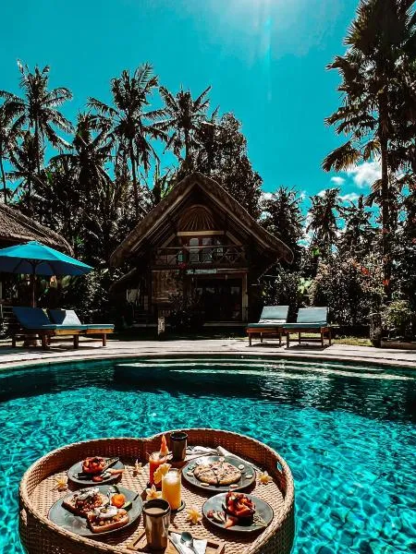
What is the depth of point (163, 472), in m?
2.281
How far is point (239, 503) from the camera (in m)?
2.057
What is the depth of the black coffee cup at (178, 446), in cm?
271.3
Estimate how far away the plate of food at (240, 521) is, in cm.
204.3
